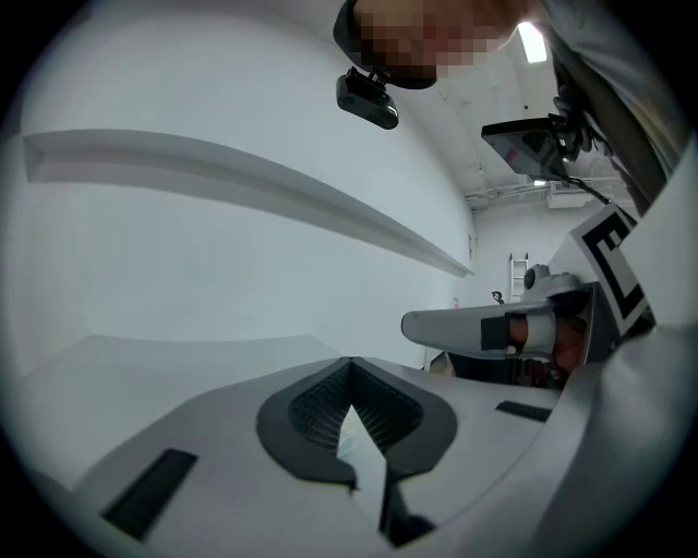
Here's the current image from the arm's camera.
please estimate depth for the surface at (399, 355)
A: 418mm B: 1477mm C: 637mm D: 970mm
B
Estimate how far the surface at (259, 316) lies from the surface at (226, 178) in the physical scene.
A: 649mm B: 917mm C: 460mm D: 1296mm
A
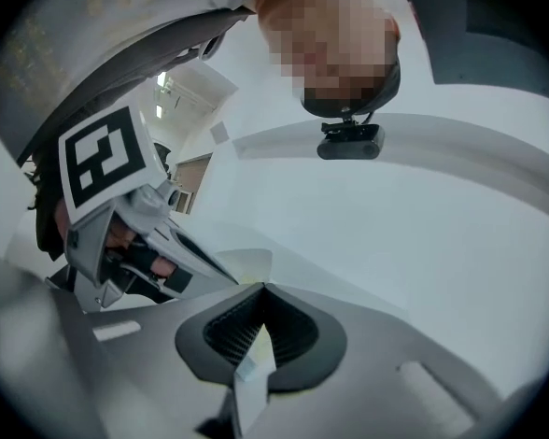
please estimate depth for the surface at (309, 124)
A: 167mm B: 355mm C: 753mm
C
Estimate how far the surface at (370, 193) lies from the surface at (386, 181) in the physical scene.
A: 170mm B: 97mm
B
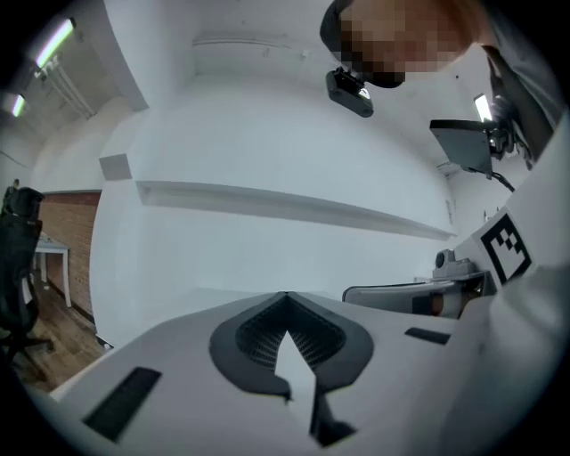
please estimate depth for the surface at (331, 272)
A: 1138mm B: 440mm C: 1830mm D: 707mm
A
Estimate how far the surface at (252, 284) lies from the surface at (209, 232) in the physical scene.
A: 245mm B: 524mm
B
